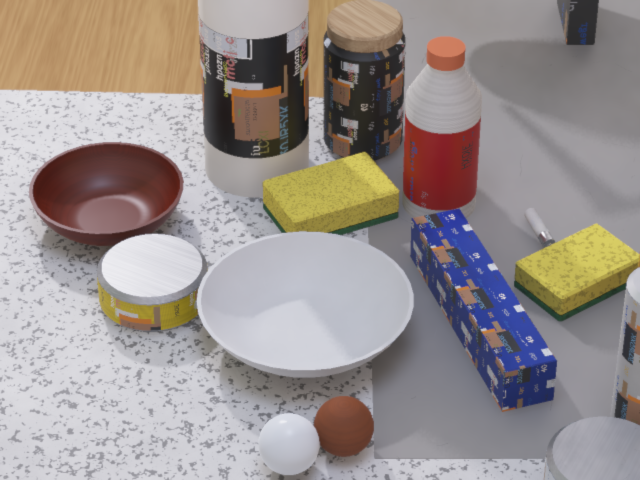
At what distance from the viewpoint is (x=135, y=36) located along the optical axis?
10.128 ft

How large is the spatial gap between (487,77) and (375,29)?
20.2cm

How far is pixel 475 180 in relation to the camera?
1.625 m

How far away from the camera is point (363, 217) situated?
1.617m

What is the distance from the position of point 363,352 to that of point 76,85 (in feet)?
5.154

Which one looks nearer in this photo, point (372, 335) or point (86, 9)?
point (372, 335)

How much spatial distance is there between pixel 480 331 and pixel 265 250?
0.632 ft

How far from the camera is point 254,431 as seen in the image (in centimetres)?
143.8

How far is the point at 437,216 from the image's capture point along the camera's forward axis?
1573 mm

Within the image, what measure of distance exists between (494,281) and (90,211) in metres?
0.349

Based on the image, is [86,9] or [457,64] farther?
[86,9]

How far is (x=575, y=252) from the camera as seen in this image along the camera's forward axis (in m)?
1.560

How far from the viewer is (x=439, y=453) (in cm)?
142.0

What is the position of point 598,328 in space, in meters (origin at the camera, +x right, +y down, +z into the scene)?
(0.213, 0.068, 1.527)

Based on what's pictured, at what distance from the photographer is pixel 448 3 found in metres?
1.902

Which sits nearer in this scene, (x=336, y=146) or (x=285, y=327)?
(x=285, y=327)

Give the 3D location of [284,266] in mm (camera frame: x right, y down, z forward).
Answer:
(-28, 21, 1557)
